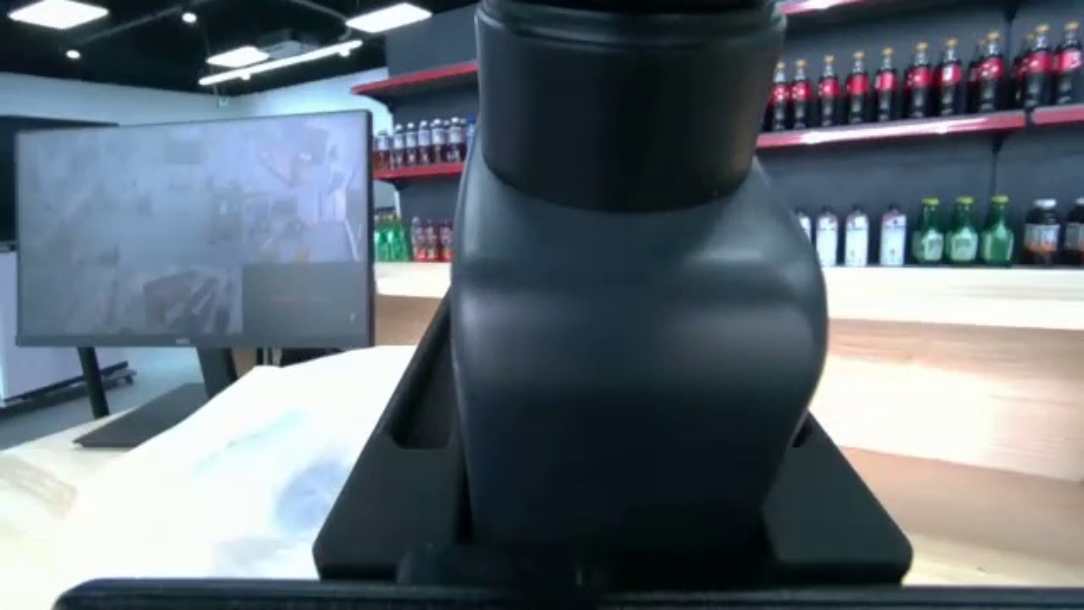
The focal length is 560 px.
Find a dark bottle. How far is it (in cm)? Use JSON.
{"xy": [886, 85], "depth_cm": 153.2}
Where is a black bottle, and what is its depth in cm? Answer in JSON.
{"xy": [951, 68], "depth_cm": 145.8}
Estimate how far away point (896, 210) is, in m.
1.610
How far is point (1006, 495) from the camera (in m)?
0.463
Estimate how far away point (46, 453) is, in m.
0.652
